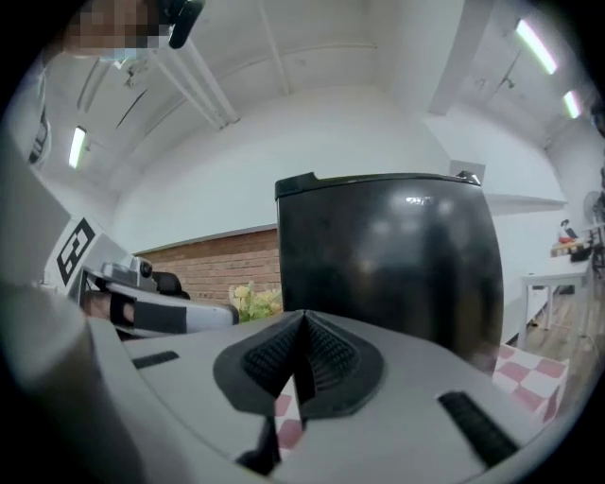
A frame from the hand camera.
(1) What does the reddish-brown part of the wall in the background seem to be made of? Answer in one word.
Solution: Brick
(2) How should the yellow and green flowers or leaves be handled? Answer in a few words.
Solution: Gently, without crushing them.
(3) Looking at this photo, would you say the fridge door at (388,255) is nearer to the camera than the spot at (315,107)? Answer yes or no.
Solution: Yes.
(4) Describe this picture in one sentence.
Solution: A fisheye view from a gripper shows its dark jaws in front of a glossy black, boxy object on a red and white checked surface, in a white-walled room with ceiling lights.
